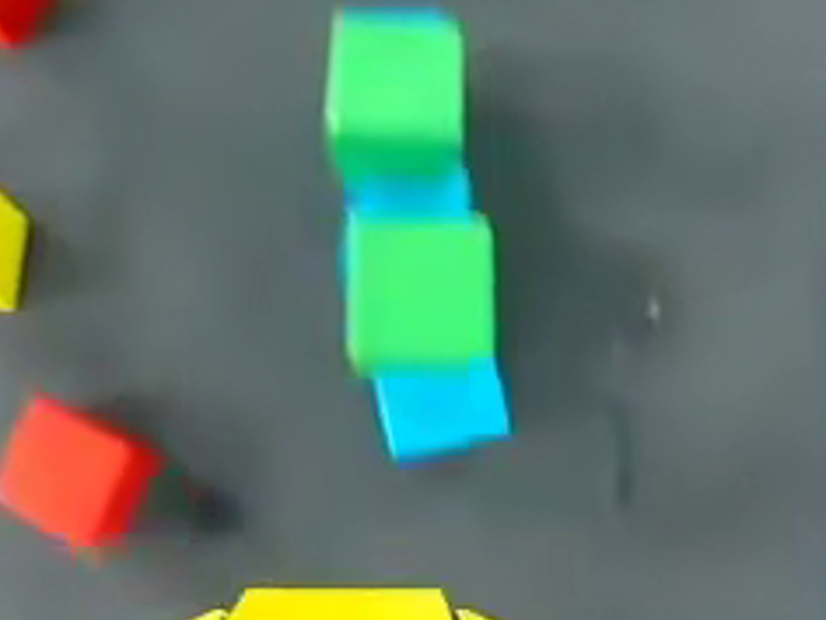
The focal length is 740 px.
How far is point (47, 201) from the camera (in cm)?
21.6
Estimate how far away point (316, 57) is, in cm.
22.4
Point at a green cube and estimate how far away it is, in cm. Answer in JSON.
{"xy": [418, 274], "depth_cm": 15.1}
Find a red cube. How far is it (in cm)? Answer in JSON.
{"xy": [75, 474], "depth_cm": 17.3}
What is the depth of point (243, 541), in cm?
20.0
